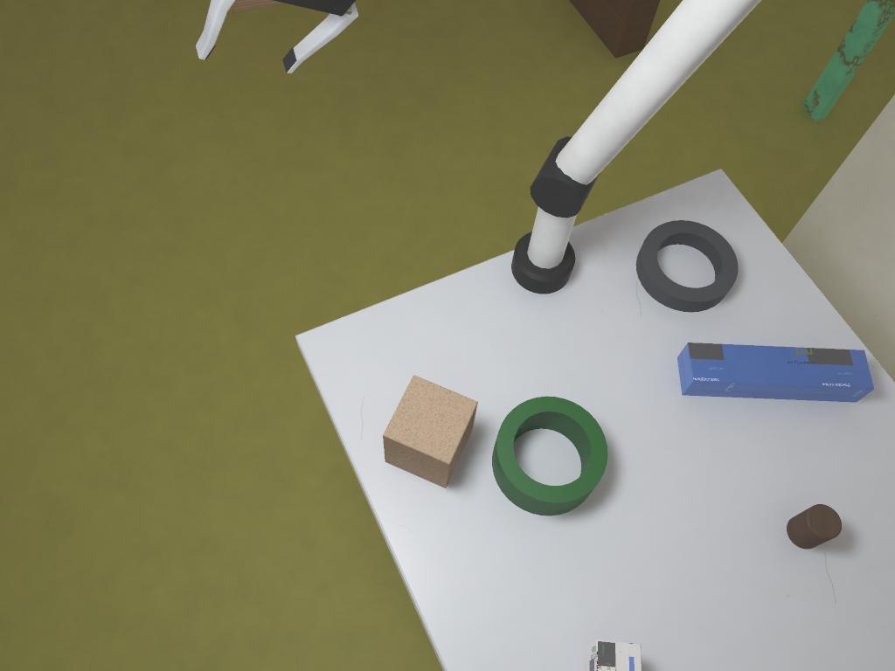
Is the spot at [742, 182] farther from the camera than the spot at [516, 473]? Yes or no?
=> Yes.
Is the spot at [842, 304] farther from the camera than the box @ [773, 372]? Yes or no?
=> Yes.
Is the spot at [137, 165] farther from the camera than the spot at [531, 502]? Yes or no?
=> Yes.
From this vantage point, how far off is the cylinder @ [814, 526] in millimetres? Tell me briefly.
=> I'd say 725 mm.
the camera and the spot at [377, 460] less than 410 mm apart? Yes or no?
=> No.
